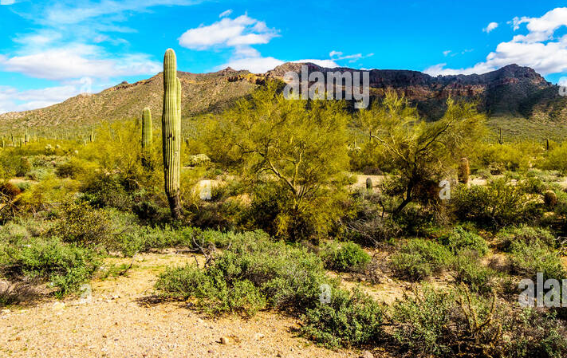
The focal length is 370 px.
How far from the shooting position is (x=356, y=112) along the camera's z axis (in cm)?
1284

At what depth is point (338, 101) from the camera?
1209 centimetres

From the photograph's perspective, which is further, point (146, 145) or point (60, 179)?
point (60, 179)

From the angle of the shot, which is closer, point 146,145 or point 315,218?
point 315,218

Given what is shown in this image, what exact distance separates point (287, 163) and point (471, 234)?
5776 millimetres

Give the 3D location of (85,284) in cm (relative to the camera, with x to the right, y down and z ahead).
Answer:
(-344, 178, 737)

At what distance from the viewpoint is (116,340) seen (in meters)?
5.37

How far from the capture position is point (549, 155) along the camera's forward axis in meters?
17.9

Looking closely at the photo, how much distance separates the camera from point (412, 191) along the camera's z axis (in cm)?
1272

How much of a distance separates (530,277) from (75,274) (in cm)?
865

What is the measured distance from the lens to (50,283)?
272 inches

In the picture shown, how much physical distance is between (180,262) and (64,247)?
2.37 meters

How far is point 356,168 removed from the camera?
51.8 feet

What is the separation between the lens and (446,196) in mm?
12507

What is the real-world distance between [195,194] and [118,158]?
3772 millimetres

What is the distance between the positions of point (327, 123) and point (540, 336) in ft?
25.5

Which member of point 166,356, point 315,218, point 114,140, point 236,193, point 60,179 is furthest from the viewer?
point 60,179

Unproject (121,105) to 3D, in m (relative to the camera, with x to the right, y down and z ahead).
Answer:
(-25.11, -12.15, 60.40)

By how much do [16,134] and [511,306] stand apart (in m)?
55.3

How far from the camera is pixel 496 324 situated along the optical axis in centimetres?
474

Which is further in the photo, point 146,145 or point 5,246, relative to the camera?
point 146,145

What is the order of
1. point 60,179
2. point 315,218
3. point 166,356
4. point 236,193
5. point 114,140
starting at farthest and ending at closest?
point 60,179, point 114,140, point 236,193, point 315,218, point 166,356

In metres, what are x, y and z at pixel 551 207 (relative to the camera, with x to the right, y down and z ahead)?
(10.38, 1.09, 13.24)
